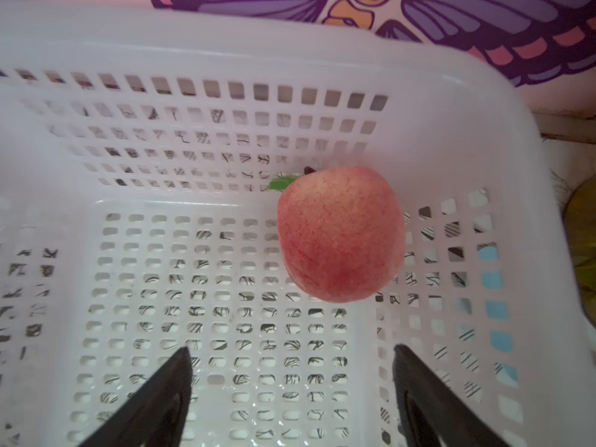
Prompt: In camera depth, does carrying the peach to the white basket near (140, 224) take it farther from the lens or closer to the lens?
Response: farther

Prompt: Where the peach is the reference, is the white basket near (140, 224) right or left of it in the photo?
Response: left

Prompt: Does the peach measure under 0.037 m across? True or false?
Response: false

